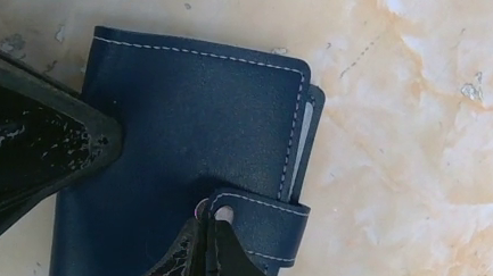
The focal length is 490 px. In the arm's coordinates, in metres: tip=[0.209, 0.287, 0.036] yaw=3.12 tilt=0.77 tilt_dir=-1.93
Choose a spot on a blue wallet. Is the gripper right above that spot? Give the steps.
Blue wallet: pixel (213, 105)
Where the gripper would land: (189, 208)
Gap right in the image ≈ 0.002 m
Gap up in the image ≈ 0.036 m
Image right, in the arm's axes = (cos(yaw), sin(yaw)) = (cos(3.12), sin(3.12)) = (-1.000, 0.022)
Image up, in the arm's axes = (-sin(yaw), cos(yaw)) = (-0.022, -1.000)
Move = gap right × image right + gap up × image up = 0.002 × (-1.000, 0.022) + 0.036 × (-0.022, -1.000) = (-0.003, -0.036) m
Goal = tip + move = (0.209, 0.287) + (-0.003, -0.036) = (0.206, 0.251) m
Distance to move = √((-0.003)² + (-0.036)²) = 0.036 m
Lined up (within 0.02 m)? 0.036 ≥ 0.02, so no
